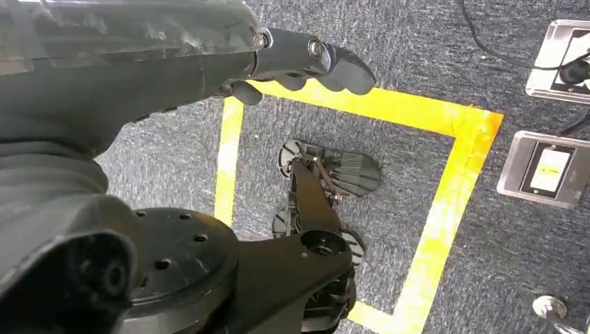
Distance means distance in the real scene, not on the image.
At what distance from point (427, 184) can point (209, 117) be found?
582 mm

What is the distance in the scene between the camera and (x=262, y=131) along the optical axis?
0.763 meters

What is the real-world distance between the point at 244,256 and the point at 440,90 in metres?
0.508

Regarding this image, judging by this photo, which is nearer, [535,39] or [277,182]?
[535,39]

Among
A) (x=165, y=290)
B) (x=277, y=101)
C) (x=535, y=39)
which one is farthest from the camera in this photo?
(x=277, y=101)

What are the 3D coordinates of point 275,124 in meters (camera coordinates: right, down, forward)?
(-0.061, -0.108, 0.743)

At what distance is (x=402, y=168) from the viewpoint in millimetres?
644

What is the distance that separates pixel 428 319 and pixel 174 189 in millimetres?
799

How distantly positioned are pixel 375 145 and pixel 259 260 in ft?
1.500

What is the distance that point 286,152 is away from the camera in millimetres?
730

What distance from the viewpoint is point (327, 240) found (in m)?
0.337

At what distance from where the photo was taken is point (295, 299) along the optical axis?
23.2cm

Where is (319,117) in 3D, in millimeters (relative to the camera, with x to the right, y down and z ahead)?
(46, -118, 689)

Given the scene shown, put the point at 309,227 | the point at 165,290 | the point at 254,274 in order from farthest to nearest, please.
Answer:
the point at 309,227 > the point at 254,274 > the point at 165,290

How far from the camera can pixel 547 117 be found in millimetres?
530

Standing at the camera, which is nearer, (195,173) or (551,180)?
(551,180)

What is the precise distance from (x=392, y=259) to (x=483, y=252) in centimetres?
19.2

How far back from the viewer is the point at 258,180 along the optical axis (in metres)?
0.807

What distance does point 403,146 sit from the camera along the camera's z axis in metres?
0.632

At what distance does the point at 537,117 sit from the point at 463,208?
8.42 inches

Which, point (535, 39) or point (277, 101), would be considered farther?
point (277, 101)

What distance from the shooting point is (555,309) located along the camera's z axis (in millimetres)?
585

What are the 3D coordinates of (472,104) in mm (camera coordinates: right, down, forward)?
(330, -124, 567)
